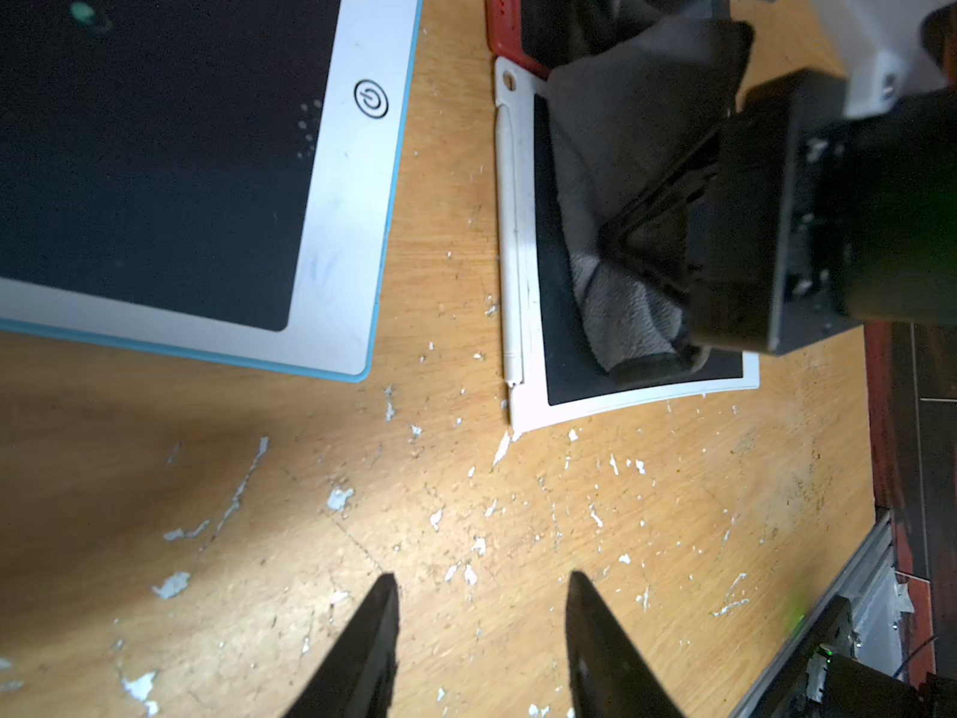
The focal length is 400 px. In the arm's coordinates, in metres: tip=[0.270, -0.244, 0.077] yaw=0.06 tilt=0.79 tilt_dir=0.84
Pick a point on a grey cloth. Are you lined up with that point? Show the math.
Grey cloth: pixel (625, 157)
Going straight down, the gripper lands at: (368, 517)
Offset right in the picture ≈ 0.095 m
Offset up in the picture ≈ 0.138 m
Picture right, in the arm's axes = (cos(yaw), sin(yaw)) = (cos(0.06), sin(0.06)) = (0.998, 0.060)
Picture up, in the arm's axes = (-sin(yaw), cos(yaw)) = (-0.060, 0.998)
Move = offset right × picture right + offset up × picture up = 0.095 × (0.998, 0.060) + 0.138 × (-0.060, 0.998) = (0.087, 0.143) m
Target = tip + move = (0.270, -0.244) + (0.087, 0.143) = (0.357, -0.101) m
Length of the move = √(0.087² + 0.143²) = 0.167 m
Lined up (within 0.02 m)? 0.167 ≥ 0.02, so no
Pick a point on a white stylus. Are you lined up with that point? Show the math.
White stylus: pixel (509, 249)
Going straight down, the gripper lands at: (368, 517)
Offset right in the picture ≈ 0.062 m
Offset up in the picture ≈ 0.103 m
Picture right, in the arm's axes = (cos(yaw), sin(yaw)) = (cos(0.06), sin(0.06)) = (0.998, 0.060)
Picture up, in the arm's axes = (-sin(yaw), cos(yaw)) = (-0.060, 0.998)
Move = offset right × picture right + offset up × picture up = 0.062 × (0.998, 0.060) + 0.103 × (-0.060, 0.998) = (0.056, 0.107) m
Target = tip + move = (0.270, -0.244) + (0.056, 0.107) = (0.326, -0.137) m
Length of the move = √(0.056² + 0.107²) = 0.121 m
Lined up (within 0.02 m)? 0.121 ≥ 0.02, so no
